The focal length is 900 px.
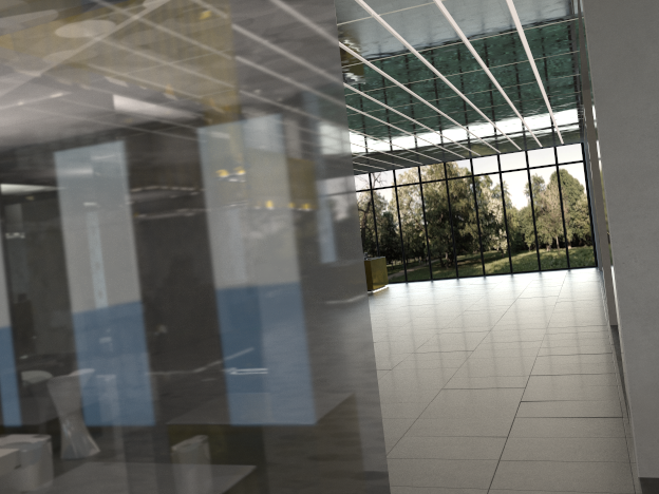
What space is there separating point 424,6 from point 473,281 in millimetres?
32053

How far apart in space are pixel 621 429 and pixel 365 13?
6626mm

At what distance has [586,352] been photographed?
19188mm

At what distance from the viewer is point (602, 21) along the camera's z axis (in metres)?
9.98

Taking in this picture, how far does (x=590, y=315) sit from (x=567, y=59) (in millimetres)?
7191

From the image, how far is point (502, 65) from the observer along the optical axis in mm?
21449

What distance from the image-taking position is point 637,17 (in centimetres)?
992

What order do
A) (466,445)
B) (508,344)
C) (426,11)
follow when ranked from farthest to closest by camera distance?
(508,344) > (426,11) > (466,445)

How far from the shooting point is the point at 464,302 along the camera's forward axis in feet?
111

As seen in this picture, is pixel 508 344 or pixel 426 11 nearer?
pixel 426 11

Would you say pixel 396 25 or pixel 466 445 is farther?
pixel 396 25

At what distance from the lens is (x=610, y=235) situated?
10.0 meters

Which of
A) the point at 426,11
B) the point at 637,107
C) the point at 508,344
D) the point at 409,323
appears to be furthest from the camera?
the point at 409,323

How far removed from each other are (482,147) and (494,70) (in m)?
21.5

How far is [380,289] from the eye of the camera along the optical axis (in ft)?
150

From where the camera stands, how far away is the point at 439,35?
668 inches

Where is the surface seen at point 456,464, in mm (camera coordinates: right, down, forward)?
(1292, 2390, 10756)

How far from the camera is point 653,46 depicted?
9902 millimetres

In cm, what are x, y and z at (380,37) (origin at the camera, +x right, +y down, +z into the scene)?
(78, -352, 1629)

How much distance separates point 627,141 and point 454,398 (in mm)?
6055

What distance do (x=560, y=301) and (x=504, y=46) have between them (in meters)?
13.4

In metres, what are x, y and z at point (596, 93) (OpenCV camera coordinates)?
(2.43, -1.48, 10.02)

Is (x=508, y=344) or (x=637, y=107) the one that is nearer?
(x=637, y=107)
